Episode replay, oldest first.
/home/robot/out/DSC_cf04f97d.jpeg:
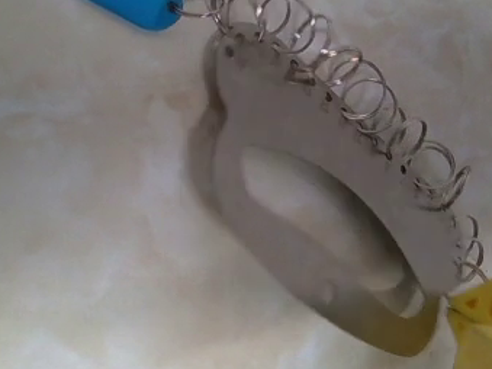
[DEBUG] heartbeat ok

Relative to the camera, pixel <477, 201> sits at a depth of 287 millimetres.
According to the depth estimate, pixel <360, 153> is 230 millimetres from the camera.
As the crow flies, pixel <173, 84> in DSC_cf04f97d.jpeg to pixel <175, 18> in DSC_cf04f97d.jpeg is 22 millimetres.
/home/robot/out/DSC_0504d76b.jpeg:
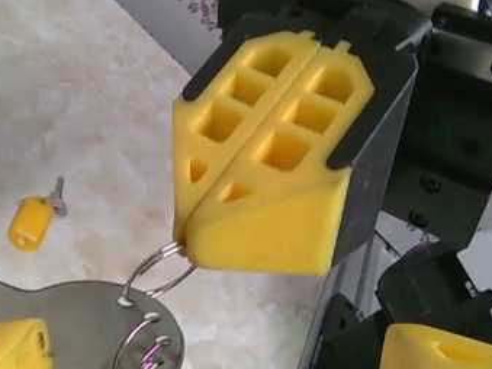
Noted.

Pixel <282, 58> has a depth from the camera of 152 millimetres.
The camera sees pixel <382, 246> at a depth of 786 millimetres.
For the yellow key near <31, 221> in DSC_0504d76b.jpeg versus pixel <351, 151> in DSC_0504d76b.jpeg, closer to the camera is pixel <351, 151> in DSC_0504d76b.jpeg.
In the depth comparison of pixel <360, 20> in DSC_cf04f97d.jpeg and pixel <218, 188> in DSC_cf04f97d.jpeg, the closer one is pixel <218, 188> in DSC_cf04f97d.jpeg.
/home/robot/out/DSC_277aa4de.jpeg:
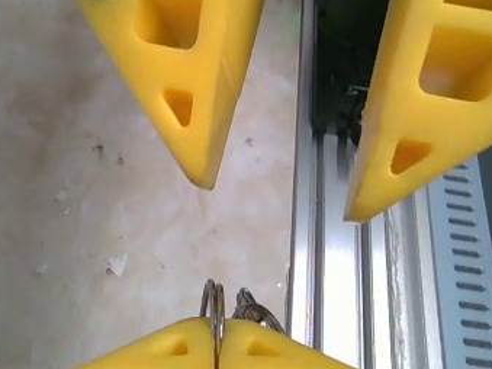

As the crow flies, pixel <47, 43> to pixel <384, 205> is 366 millimetres.
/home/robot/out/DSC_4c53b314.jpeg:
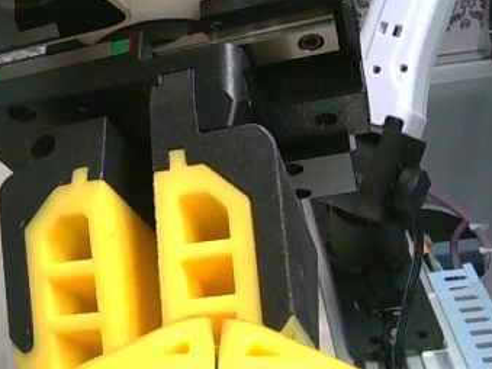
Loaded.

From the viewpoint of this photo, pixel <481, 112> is 650 millimetres away.
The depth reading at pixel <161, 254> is 110 millimetres.
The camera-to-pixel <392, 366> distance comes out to 430 millimetres.
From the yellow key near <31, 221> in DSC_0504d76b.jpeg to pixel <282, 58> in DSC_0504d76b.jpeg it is 280 millimetres.
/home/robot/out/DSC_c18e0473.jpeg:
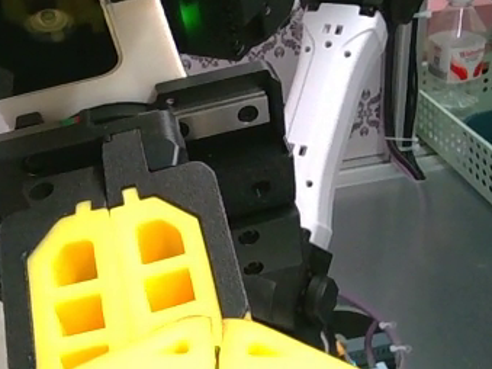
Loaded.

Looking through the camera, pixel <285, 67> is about 725 millimetres away.
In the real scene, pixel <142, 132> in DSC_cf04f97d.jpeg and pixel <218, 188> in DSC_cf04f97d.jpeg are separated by 32 millimetres, point to point.
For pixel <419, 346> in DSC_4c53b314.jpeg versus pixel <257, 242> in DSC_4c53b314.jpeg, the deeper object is pixel <419, 346> in DSC_4c53b314.jpeg.
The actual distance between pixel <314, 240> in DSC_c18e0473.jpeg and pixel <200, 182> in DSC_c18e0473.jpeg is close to 312 millimetres.
